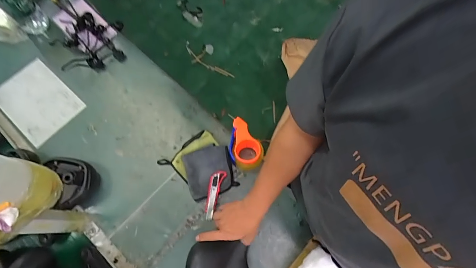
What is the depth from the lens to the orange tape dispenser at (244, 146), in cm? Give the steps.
Opposite edges: (233, 121), (261, 162)
Actual span parallel to the image plane ~ 16.3 cm
Apparent span = sqrt((261 - 233)**2 + (162 - 121)**2) = 50 px
Focal length ~ 270 px
Distance = focal length * actual span / apparent span = 270 * 16.3 / 50 = 88.0 cm
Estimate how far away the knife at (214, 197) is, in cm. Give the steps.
Opposite edges: (222, 170), (206, 220)
Actual span parallel to the image plane ~ 16.2 cm
Apparent span = sqrt((222 - 206)**2 + (220 - 170)**2) = 52 px
Distance = focal length * actual span / apparent span = 270 * 16.2 / 52 = 84.1 cm
